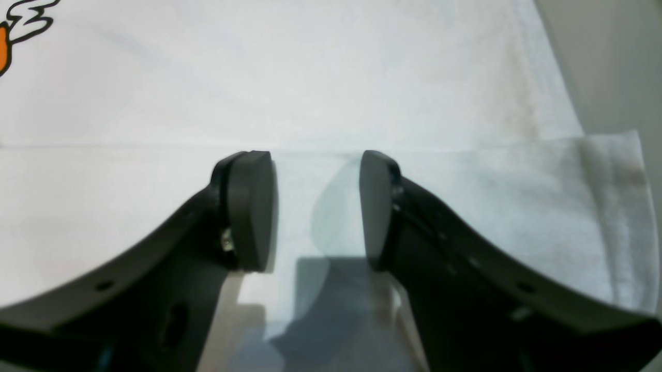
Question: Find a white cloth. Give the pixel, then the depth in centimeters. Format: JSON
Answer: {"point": [311, 78], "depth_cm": 14.8}

